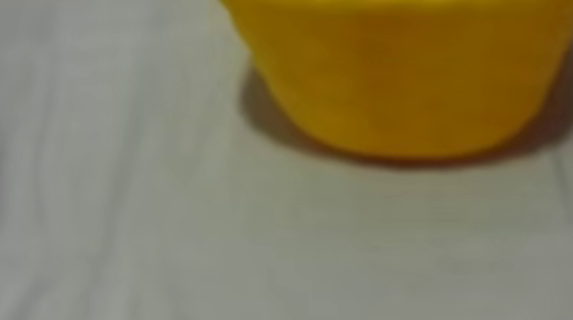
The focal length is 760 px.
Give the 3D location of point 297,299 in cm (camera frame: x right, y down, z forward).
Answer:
(0.4, 5.8, 31.6)

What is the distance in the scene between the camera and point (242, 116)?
40.4 cm

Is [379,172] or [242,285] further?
[379,172]

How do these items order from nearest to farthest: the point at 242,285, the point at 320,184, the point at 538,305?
the point at 538,305, the point at 242,285, the point at 320,184

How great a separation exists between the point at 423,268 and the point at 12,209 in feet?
0.70

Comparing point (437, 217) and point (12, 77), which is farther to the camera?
point (12, 77)

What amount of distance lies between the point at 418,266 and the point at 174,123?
6.33 inches

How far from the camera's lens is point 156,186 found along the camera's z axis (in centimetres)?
37.5

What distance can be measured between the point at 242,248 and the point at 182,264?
1.11 inches

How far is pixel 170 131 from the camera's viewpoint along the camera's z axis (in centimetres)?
40.4

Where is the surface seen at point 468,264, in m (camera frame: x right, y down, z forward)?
(0.078, 0.044, 0.316)

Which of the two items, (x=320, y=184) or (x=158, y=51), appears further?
(x=158, y=51)

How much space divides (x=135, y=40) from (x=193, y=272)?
196mm

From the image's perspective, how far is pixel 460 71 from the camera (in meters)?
0.31

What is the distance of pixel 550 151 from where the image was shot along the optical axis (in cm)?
35.7

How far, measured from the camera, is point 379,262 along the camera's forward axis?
32.3 centimetres

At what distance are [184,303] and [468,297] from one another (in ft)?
0.40

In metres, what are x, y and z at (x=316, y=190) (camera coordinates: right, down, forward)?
(0.014, 0.014, 0.359)

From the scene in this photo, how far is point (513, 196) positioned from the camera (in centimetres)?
34.0

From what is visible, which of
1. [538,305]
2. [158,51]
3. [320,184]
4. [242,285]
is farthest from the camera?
[158,51]

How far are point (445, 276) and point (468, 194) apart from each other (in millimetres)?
48

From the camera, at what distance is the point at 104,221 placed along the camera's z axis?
36.4 centimetres

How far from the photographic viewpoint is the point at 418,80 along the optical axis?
31.5cm
